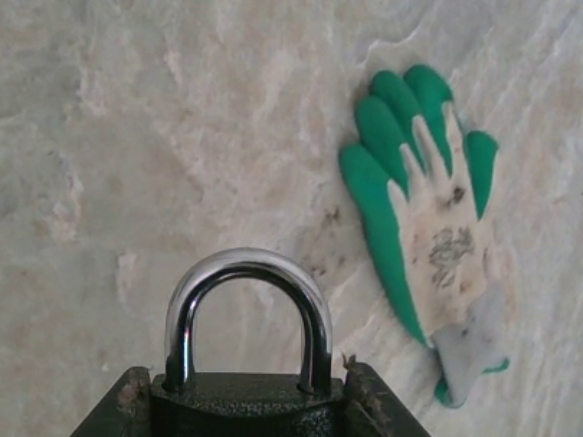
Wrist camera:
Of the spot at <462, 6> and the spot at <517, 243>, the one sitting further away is the spot at <517, 243>.
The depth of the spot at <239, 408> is 8.6 centimeters.
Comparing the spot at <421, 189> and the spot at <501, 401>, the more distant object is the spot at <501, 401>.
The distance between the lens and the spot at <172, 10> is 23.8 centimeters.
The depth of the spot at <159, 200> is 23.9 centimeters.
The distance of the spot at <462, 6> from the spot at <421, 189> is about 14.7 centimeters.
